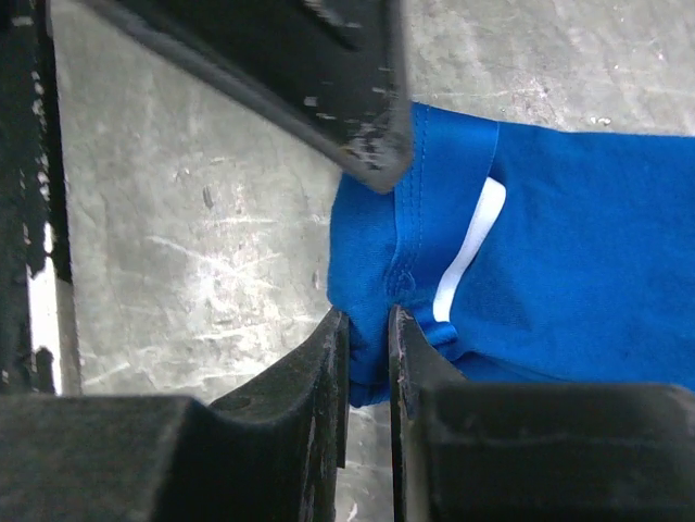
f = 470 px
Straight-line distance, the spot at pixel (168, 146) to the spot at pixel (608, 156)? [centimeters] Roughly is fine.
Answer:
The distance is about 17 centimetres.
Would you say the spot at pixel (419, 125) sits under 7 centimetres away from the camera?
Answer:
no
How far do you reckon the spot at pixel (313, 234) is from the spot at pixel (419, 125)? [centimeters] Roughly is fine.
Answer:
It comes to 6 centimetres.
